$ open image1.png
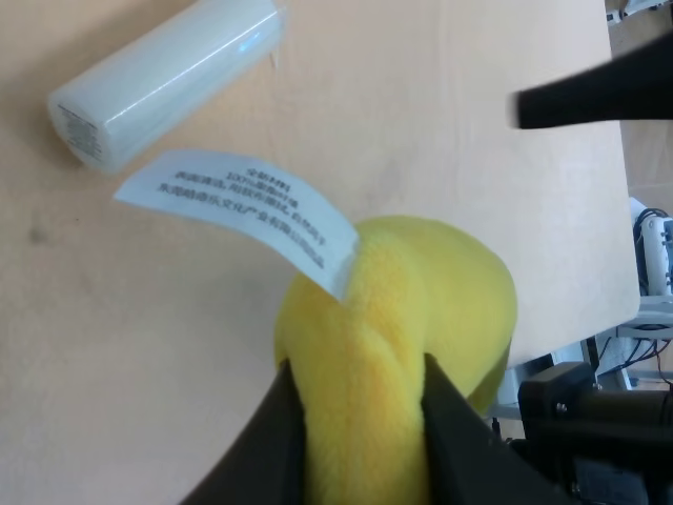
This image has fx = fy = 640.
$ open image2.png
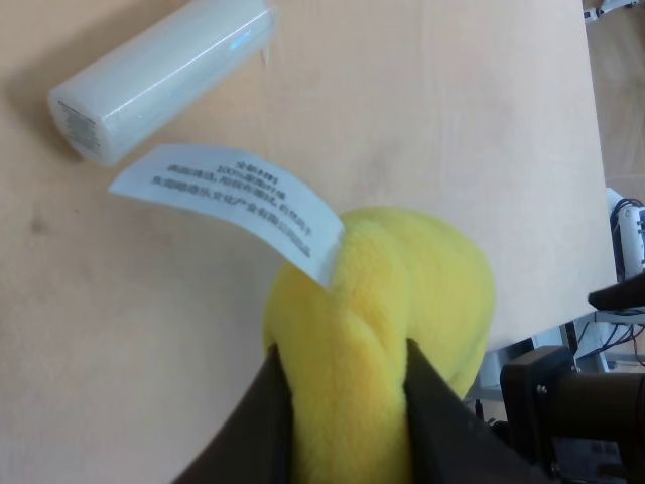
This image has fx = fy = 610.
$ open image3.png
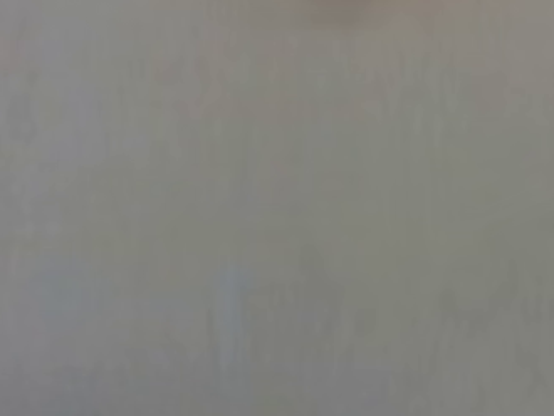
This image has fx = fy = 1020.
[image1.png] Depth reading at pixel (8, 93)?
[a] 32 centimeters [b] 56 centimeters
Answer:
[a] 32 centimeters
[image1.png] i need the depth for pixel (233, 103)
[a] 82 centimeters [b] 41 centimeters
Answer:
[b] 41 centimeters
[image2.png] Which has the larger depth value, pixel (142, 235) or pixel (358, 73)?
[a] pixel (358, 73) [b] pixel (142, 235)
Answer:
[a] pixel (358, 73)
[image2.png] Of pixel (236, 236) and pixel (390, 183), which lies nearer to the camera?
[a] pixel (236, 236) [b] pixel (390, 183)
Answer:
[a] pixel (236, 236)
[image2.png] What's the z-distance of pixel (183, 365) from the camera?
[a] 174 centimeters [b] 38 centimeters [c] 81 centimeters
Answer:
[b] 38 centimeters
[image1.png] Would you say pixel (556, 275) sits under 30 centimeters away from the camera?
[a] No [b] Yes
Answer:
[a] No
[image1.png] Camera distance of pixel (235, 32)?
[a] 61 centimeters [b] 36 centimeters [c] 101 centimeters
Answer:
[b] 36 centimeters
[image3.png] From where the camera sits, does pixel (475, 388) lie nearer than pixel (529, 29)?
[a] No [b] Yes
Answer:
[b] Yes
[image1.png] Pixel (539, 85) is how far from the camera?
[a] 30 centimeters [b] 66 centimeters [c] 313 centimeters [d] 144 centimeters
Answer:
[b] 66 centimeters
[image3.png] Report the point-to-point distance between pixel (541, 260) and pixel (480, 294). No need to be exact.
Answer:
3 centimeters
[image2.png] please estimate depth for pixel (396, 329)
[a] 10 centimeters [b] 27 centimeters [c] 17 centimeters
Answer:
[a] 10 centimeters
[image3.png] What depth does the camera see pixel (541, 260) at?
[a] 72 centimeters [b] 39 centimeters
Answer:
[b] 39 centimeters
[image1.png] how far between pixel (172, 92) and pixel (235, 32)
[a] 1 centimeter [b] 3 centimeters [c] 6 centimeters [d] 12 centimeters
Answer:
[c] 6 centimeters
